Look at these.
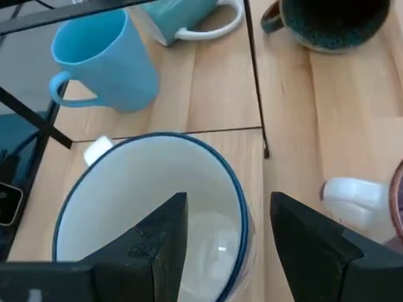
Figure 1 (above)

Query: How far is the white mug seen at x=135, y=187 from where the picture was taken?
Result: Around 5.8 inches
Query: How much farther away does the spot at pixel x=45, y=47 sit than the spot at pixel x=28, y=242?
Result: Around 70.1 inches
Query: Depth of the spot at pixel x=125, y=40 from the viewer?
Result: Around 10.9 inches
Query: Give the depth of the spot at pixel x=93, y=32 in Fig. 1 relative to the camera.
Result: Around 12.4 inches
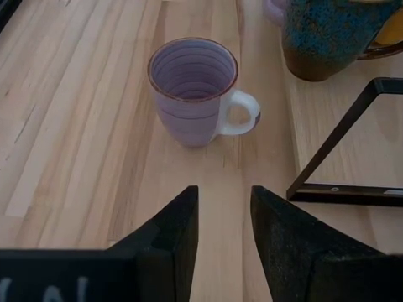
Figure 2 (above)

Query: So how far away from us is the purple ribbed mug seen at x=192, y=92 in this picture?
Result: Around 12.2 inches
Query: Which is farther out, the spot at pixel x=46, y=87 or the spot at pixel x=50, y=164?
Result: The spot at pixel x=46, y=87
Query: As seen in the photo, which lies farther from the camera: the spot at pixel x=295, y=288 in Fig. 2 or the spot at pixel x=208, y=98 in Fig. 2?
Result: The spot at pixel x=208, y=98 in Fig. 2
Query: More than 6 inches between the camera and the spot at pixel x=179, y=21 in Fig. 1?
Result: Yes
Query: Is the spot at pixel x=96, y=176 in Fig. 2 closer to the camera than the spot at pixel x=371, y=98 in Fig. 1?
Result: No
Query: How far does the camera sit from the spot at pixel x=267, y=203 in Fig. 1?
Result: Around 9.9 inches
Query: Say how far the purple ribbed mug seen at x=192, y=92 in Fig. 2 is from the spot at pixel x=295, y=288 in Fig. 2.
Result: Around 10.4 inches
